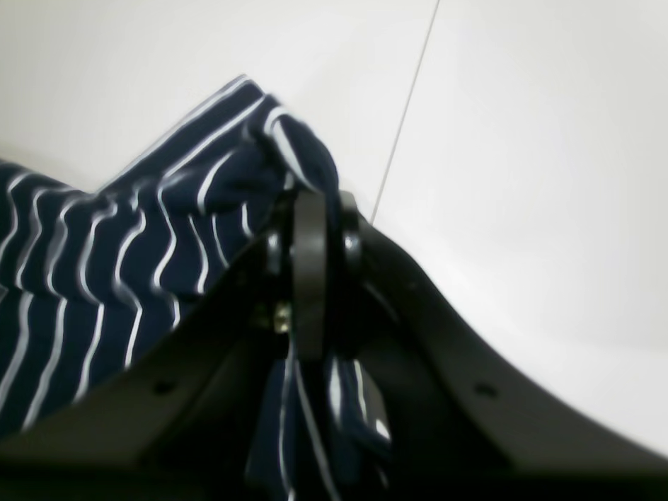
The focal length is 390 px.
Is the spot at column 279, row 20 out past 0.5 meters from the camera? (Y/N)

N

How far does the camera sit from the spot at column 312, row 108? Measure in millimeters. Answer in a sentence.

From where the picture was taken, the spot at column 312, row 108 is about 233 millimeters away.

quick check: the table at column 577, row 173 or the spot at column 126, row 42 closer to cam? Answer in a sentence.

When the table at column 577, row 173 and the spot at column 126, row 42 are compared by distance to the camera, the closer is the table at column 577, row 173.

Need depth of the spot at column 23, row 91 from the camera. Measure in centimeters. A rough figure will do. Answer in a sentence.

The distance between the lens and the spot at column 23, row 91 is 29 centimeters.

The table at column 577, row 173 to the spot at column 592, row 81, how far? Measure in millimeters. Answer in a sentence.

In the real scene, the table at column 577, row 173 and the spot at column 592, row 81 are separated by 52 millimeters, point to point.

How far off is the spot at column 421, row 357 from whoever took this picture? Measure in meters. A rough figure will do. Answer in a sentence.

The range from the camera to the spot at column 421, row 357 is 0.07 meters.

